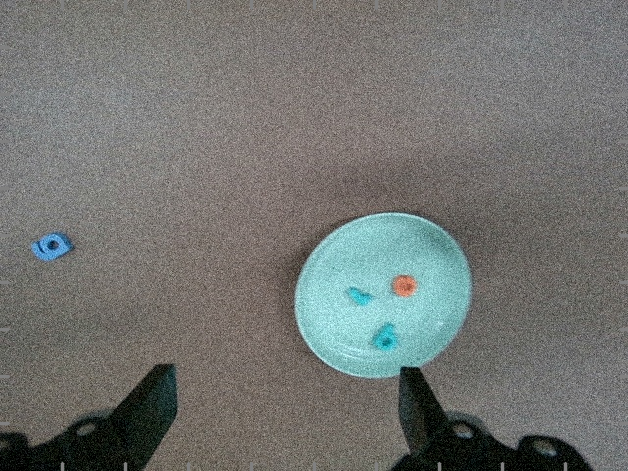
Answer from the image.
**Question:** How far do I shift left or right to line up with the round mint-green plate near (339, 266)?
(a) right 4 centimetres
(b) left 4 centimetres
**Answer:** (a) right 4 centimetres

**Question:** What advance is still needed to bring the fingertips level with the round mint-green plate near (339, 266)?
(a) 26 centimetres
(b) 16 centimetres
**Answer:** (a) 26 centimetres

